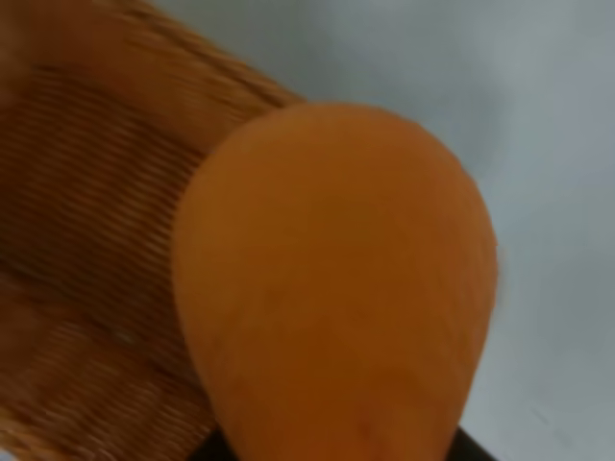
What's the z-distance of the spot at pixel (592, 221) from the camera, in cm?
about 34.4 centimetres
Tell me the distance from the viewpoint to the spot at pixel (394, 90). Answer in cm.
about 34.3 centimetres
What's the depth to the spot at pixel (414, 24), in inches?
about 13.5 inches
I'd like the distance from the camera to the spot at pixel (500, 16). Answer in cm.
about 34.5 centimetres
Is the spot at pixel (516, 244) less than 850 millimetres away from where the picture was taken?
yes
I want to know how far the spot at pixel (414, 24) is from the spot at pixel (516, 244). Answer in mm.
about 141 millimetres
